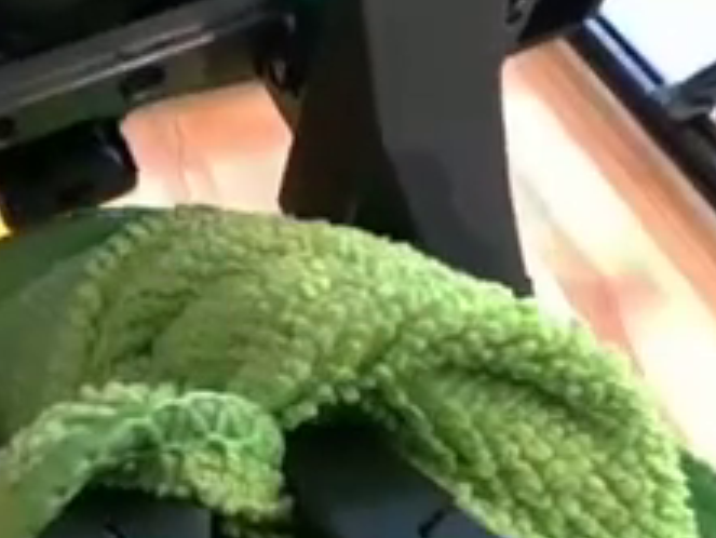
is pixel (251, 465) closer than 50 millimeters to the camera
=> No
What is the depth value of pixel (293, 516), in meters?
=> It's roughly 0.080 meters from the lens.
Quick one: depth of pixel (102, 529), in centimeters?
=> Roughly 7.0 centimeters.
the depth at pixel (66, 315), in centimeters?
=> Depth: 10.8 centimeters.
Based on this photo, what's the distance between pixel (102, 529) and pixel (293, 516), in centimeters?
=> Roughly 1.6 centimeters in a straight line.
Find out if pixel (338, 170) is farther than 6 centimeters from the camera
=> Yes
